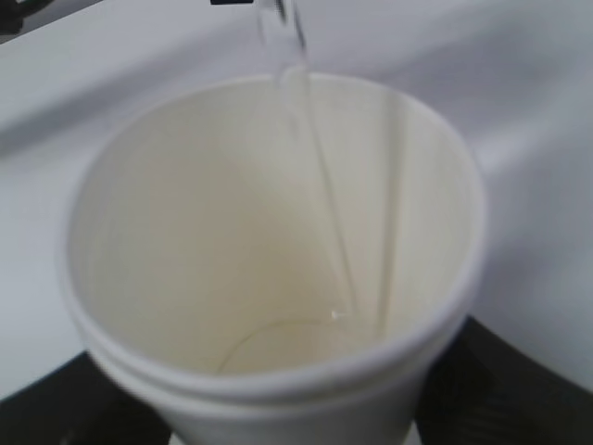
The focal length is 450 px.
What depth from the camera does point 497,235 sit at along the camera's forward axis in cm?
21.2

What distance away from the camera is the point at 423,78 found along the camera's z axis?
318 millimetres

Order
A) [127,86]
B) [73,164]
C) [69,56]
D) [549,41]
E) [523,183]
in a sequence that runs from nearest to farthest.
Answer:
[523,183] < [549,41] < [73,164] < [127,86] < [69,56]

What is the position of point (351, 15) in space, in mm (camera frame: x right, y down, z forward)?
(49, -175, 420)

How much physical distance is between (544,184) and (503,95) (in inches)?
3.12

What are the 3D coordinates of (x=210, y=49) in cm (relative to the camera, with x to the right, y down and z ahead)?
(-8.6, -15.3, 44.8)

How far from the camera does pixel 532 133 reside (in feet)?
0.83

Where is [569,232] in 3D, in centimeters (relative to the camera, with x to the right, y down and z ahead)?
(12.0, 1.2, 20.4)

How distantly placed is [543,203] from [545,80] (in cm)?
10.4

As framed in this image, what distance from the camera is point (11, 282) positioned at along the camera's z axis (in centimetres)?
27.9

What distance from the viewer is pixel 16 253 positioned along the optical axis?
11.72 inches

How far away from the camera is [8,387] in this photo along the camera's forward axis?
0.736 feet

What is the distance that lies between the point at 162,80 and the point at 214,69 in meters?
0.05

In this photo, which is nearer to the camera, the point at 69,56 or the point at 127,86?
the point at 127,86

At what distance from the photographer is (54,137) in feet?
1.31

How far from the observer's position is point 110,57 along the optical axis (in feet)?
1.65

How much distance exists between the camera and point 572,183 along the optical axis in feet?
0.73

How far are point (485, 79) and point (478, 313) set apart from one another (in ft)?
0.57

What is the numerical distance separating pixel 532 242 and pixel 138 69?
1.298ft

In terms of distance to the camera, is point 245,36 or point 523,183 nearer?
point 523,183

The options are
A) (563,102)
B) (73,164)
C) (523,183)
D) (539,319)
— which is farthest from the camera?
(73,164)

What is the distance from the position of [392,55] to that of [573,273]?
0.717 feet

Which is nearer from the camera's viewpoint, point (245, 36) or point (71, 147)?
point (71, 147)
